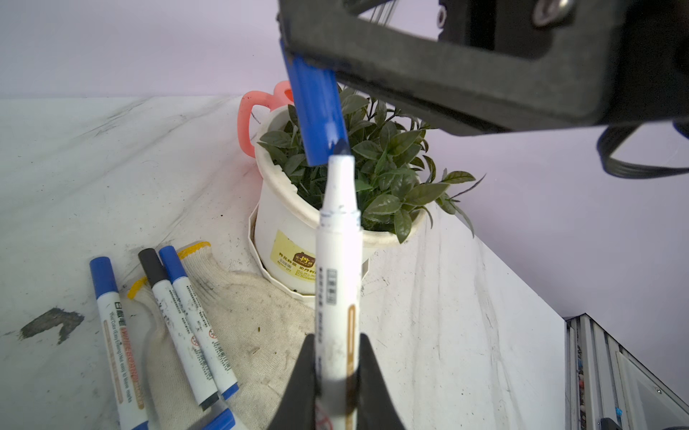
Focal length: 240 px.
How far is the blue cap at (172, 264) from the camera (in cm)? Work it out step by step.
Actual span ~ 3.2 cm
Endpoints: (165, 247), (178, 278)
Apparent span = sqrt((178 - 165)**2 + (278 - 247)**2) = 34 px
Depth = focal length * actual span / apparent span = 240 * 3.2 / 34 = 22.6 cm
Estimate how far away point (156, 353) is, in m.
0.20
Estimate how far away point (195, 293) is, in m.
0.23
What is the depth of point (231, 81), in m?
0.44
